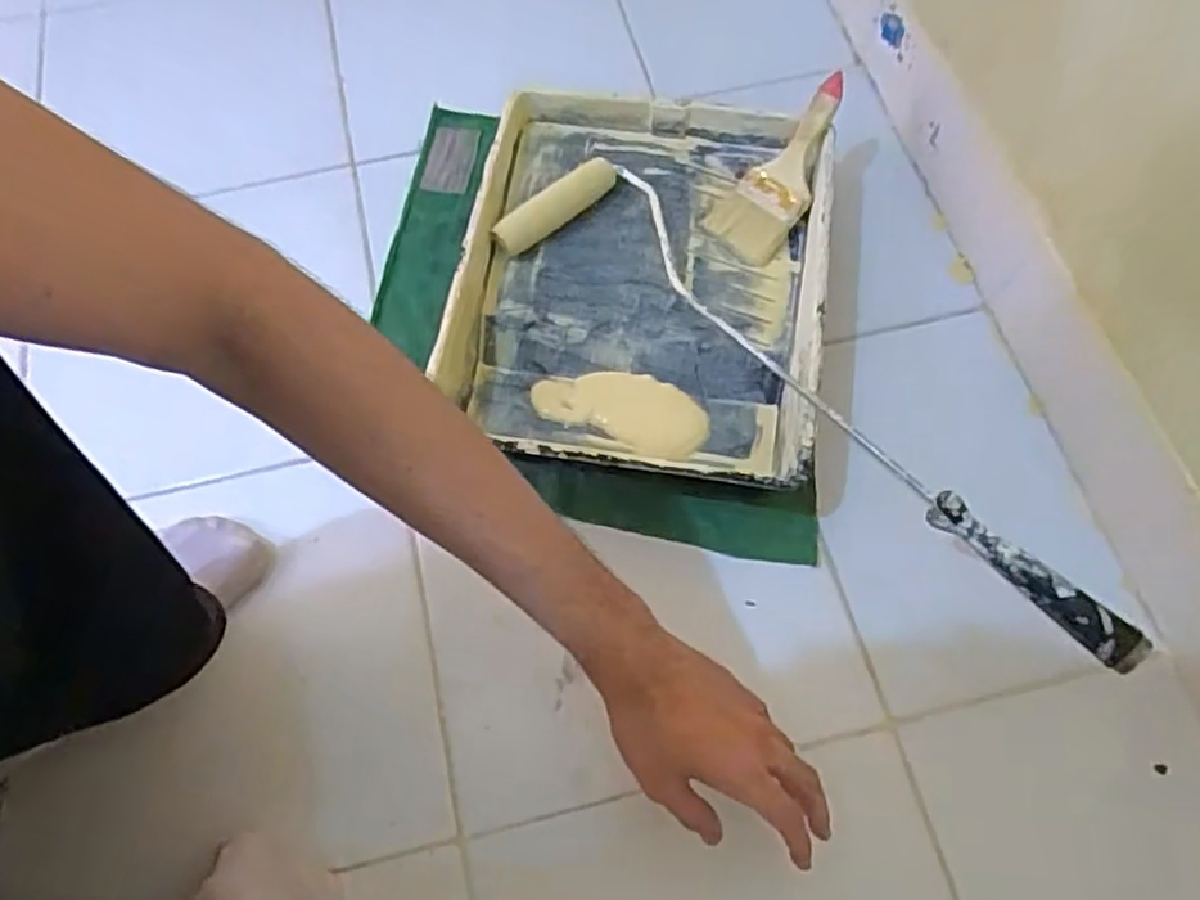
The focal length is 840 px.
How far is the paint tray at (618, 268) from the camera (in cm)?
67.8
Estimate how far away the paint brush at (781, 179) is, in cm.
69.1
